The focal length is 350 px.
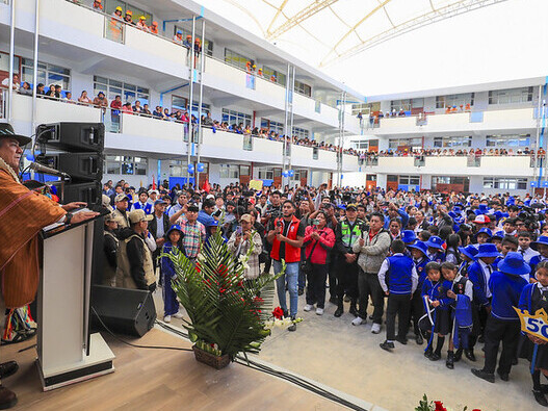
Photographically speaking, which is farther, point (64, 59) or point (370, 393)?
point (64, 59)

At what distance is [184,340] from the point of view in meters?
3.89

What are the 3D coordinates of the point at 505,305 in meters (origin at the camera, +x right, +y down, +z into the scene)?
(2.89, 1.25, 4.60)

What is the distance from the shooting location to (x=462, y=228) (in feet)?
25.4

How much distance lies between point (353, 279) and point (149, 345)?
4.15m

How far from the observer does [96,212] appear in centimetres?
258

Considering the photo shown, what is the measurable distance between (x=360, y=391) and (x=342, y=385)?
202mm

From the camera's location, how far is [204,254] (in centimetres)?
352

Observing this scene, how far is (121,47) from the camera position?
39.5 feet

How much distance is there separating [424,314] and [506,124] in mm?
25785

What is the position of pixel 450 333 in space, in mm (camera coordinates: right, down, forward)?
(2495, 1818, 5165)

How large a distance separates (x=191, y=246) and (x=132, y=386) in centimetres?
288

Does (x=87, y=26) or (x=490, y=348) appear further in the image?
(x=87, y=26)

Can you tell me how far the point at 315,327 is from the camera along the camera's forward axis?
5906 mm

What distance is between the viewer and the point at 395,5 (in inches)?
1096

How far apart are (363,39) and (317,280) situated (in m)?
31.2

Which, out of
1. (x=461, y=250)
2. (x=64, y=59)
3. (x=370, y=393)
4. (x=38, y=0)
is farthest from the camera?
(x=64, y=59)

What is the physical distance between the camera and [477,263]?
5159 mm

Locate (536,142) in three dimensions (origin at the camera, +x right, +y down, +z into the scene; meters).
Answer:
(17.97, -4.36, 25.41)

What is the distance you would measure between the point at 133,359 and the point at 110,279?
170cm

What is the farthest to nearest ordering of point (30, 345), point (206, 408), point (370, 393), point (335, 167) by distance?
point (335, 167) > point (370, 393) > point (30, 345) > point (206, 408)

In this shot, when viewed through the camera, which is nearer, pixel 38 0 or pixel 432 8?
pixel 38 0

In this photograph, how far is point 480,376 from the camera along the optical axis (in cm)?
462
